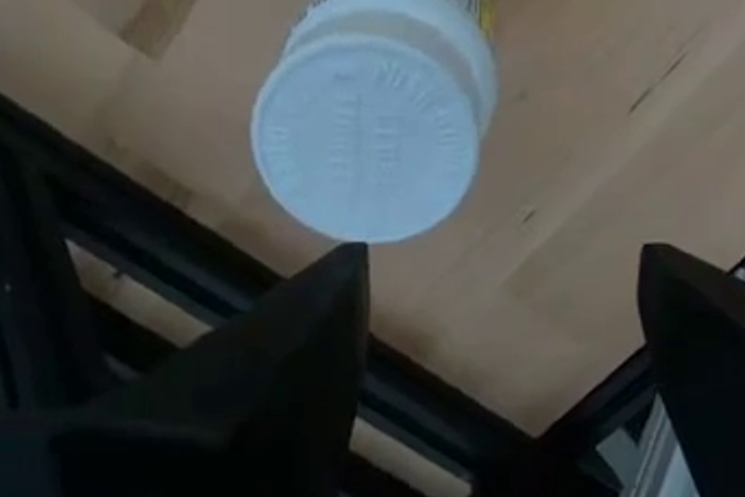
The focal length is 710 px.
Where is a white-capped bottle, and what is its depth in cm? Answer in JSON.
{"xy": [380, 118], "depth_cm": 14.0}
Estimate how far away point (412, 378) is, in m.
0.27
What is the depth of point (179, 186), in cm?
25.6
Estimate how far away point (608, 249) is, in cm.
25.6
